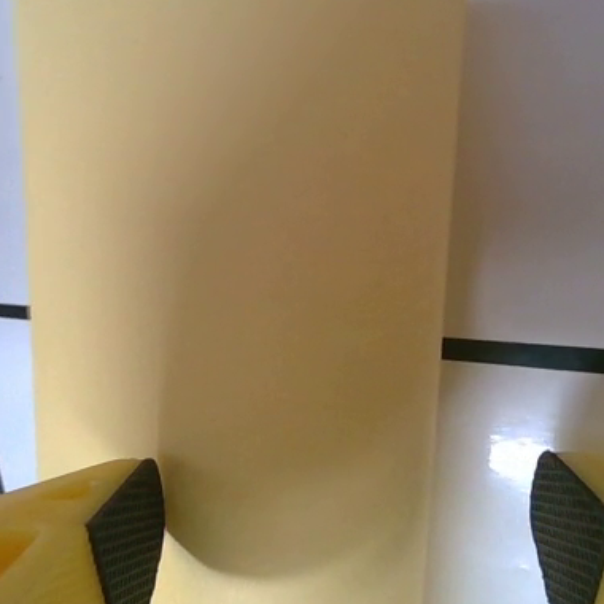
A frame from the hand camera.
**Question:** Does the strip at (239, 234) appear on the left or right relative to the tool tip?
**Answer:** Confirmed: left.

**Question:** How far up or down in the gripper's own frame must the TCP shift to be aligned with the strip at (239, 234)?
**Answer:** Move the gripper 3.7 centimeters up.

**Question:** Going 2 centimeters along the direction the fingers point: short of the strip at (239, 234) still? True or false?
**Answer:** False

